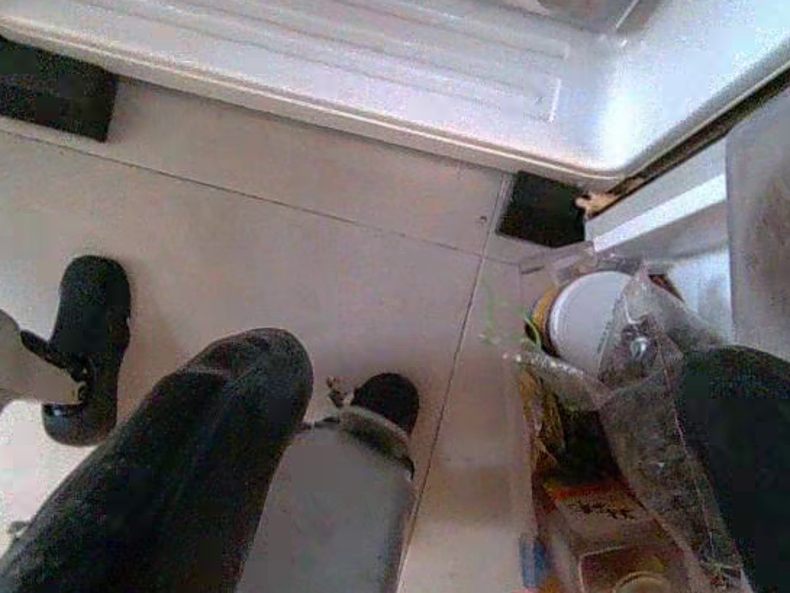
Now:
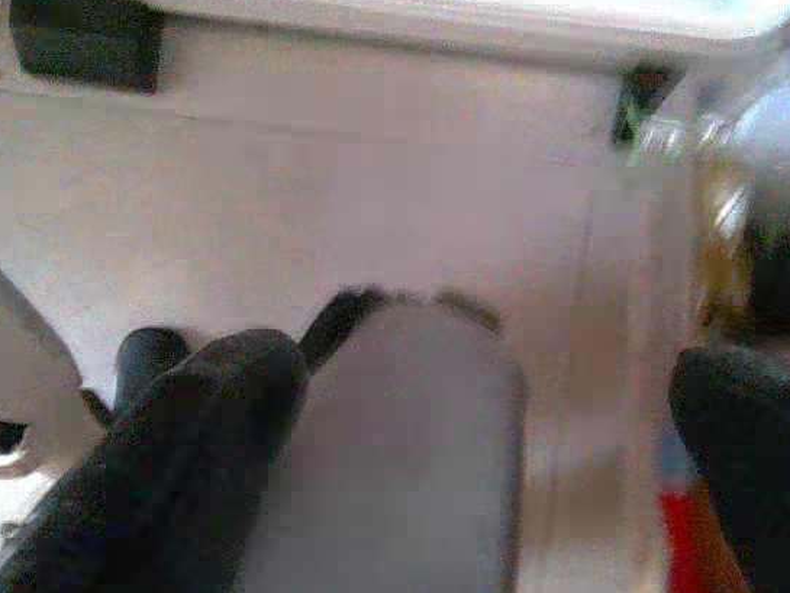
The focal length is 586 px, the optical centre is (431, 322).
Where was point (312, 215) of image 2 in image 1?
[232, 263]
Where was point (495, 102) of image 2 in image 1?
[401, 184]
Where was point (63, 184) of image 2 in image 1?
[17, 210]
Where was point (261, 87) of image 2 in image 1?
[200, 147]
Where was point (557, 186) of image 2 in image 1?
[445, 263]
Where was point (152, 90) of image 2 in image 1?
[103, 139]
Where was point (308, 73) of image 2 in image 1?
[242, 139]
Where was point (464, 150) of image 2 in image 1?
[370, 222]
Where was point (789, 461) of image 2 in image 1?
on the gripper
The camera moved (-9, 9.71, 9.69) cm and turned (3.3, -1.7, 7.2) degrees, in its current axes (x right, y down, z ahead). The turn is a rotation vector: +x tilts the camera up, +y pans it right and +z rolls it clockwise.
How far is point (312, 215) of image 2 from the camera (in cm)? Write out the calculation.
Match in image 1: (232, 263)
Lens distortion: small
Corrected for the turn = (232, 263) rotated by (-3.3, 1.7, -7.2) degrees = (248, 321)
Disparity in y = 321 − 215 = 106 px
Pixels from centre = 321 − 322 = -1 px
Depth = (focal length × move down − pixels from centre × move ahead) / disparity = (586 × 9.71 − (-1) × 9.69) / 106 = (5690.06 − (-9.69)) / 106 = 5699.75 / 106 = 53.8 cm
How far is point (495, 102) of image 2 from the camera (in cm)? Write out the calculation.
Match in image 1: (401, 184)
Lens distortion: small
Corrected for the turn = (401, 184) rotated by (-3.3, 1.7, -7.2) degrees = (404, 223)
Disparity in y = 223 − 102 = 121 px
Pixels from centre = 223 − 322 = -99 px
Depth = (focal length × move down − pixels from centre × move ahead) / disparity = (586 × 9.71 − (-99) × 9.69) / 121 = (5690.06 − (-959.31)) / 121 = 6649.37 / 121 = 55.0 cm
